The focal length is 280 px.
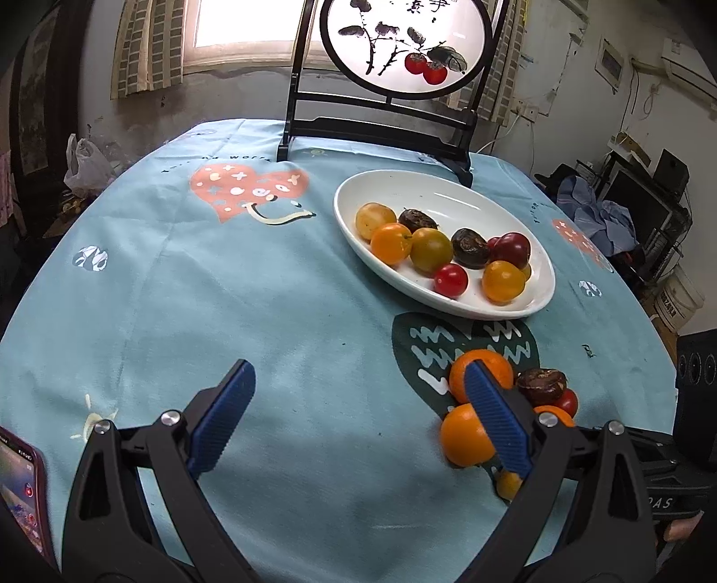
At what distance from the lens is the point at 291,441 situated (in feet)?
0.435

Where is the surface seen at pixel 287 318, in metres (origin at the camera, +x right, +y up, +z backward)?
(-0.051, -0.024, -0.192)

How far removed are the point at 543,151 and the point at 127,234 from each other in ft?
5.356

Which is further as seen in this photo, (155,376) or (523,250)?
(523,250)

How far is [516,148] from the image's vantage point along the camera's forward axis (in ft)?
3.532

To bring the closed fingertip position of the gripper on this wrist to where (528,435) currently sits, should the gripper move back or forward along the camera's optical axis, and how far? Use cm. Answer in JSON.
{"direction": "back", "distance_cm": 6.7}

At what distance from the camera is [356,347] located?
18.9 centimetres

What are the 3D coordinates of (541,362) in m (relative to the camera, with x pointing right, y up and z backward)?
(0.169, -0.072, -0.206)

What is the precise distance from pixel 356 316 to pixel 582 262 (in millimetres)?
406

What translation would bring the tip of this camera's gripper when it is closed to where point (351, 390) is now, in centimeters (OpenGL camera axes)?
(-0.4, -3.2, -3.3)

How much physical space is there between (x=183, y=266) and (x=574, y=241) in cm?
59.3

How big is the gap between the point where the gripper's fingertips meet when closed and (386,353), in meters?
0.063

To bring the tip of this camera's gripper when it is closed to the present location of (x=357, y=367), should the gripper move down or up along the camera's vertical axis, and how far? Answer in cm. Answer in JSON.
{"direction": "down", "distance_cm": 2.0}

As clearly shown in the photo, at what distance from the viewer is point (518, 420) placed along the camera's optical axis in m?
0.070

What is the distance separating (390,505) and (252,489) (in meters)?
0.075

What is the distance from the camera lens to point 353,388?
6.51 inches

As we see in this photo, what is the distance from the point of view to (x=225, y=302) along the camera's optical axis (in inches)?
7.37

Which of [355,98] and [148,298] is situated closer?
[148,298]

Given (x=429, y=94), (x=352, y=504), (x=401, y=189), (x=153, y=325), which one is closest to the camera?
(x=352, y=504)

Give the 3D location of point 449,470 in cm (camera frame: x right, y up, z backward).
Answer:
(5.5, -11.2, -13.2)

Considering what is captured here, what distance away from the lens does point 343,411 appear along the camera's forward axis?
0.153 m

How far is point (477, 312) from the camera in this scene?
0.184 meters

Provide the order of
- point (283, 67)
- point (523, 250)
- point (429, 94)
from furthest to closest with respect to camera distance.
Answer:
1. point (283, 67)
2. point (429, 94)
3. point (523, 250)

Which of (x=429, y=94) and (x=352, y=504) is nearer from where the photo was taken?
(x=352, y=504)

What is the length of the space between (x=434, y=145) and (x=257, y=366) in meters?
0.513

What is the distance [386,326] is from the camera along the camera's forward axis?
0.197 meters

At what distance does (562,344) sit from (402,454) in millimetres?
205
